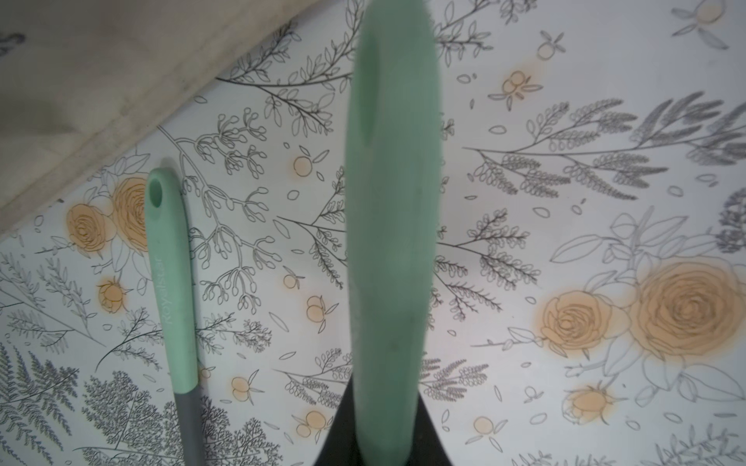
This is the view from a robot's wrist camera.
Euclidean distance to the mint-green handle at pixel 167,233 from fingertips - 0.122 m
